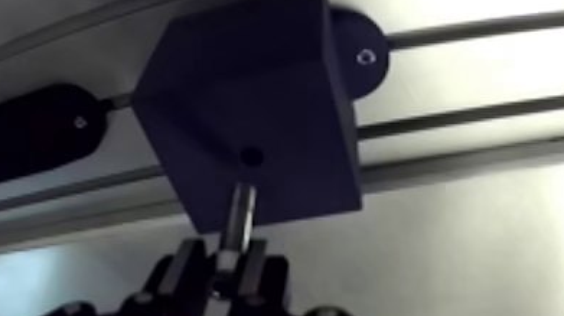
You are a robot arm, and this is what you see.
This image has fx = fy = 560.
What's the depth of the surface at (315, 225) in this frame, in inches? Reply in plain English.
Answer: The distance from the camera to the surface at (315, 225) is 12.7 in.
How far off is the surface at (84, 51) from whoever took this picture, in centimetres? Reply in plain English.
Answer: The z-distance from the camera to the surface at (84, 51) is 26.8 cm.
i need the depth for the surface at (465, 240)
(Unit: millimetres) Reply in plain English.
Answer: The surface at (465, 240) appears at a camera distance of 320 mm.
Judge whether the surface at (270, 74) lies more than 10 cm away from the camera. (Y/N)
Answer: Y
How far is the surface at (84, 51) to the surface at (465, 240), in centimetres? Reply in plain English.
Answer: From the surface at (84, 51) to the surface at (465, 240) it is 24.3 cm.
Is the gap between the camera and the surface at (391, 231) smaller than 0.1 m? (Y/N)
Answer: N
